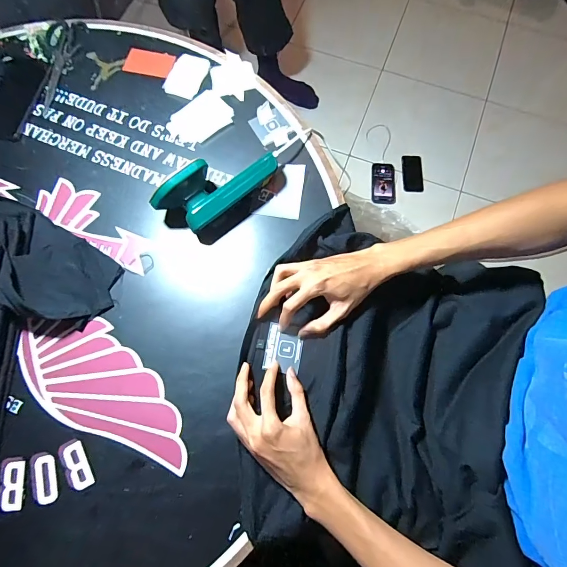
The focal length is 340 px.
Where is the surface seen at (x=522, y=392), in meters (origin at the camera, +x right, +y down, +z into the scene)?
(0.272, 0.125, 0.390)

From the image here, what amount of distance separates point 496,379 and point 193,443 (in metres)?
0.39

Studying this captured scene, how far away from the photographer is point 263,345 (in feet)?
1.56

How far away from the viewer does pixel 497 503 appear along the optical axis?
14.34 inches

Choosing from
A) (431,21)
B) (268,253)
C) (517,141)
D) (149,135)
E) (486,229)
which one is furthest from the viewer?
(431,21)

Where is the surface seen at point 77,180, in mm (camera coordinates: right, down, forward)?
(-337, -169, 560)

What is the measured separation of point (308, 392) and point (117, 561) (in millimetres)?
312

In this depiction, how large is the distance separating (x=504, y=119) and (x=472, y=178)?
0.29 meters

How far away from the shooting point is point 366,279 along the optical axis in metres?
0.45

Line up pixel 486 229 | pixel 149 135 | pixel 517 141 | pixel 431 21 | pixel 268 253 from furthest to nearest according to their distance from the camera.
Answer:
pixel 431 21 → pixel 517 141 → pixel 149 135 → pixel 268 253 → pixel 486 229

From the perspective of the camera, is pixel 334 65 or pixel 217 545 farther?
pixel 334 65

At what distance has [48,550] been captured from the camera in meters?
0.43

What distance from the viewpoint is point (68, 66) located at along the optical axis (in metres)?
0.62

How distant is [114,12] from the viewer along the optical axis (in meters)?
1.10

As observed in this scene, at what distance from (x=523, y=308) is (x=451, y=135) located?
3.253 feet

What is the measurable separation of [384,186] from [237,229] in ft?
2.54

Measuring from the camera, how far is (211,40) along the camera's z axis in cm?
127.6

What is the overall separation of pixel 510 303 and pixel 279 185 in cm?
36.9

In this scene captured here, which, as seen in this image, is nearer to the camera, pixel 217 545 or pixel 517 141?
pixel 217 545

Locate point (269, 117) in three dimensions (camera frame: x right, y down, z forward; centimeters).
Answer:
(-2.4, -28.2, 58.0)

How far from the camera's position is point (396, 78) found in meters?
1.29

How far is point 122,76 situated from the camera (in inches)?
24.12

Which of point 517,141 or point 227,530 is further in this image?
point 517,141
